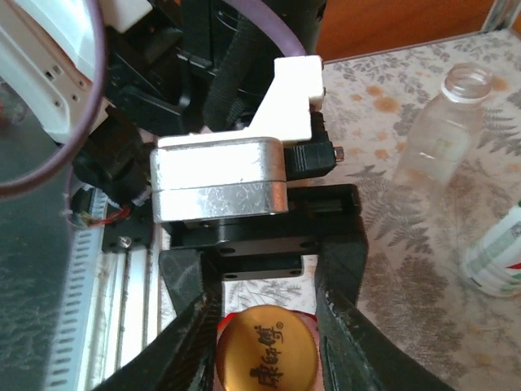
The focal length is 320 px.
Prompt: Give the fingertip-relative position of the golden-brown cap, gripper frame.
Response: 0.0 inches left / 0.1 inches down / 0.5 inches back.

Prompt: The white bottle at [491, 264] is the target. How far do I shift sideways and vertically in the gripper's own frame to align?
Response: 9.2 inches right / 5.3 inches down.

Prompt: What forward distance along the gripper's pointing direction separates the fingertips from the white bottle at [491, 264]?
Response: 7.3 inches.

